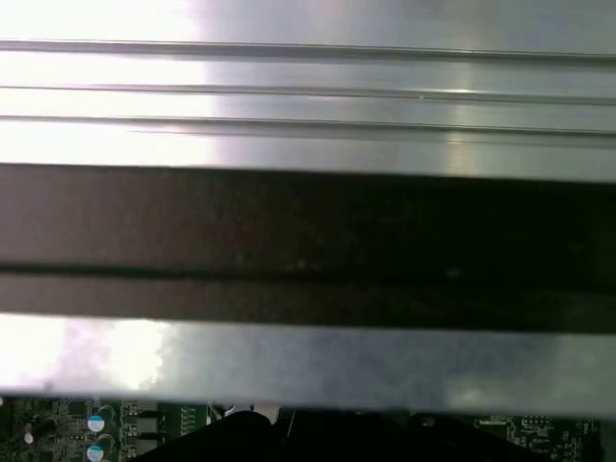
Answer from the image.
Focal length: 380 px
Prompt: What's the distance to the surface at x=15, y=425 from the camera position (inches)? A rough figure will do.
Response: Roughly 7 inches

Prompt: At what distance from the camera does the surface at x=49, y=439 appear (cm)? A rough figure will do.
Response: Roughly 18 centimeters

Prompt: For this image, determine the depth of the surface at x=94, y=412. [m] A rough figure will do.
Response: Roughly 0.18 meters

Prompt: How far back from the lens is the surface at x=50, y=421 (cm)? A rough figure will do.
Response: Roughly 18 centimeters

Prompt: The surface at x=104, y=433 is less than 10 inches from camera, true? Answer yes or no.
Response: Yes

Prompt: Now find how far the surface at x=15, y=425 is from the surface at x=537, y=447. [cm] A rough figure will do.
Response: Roughly 25 centimeters

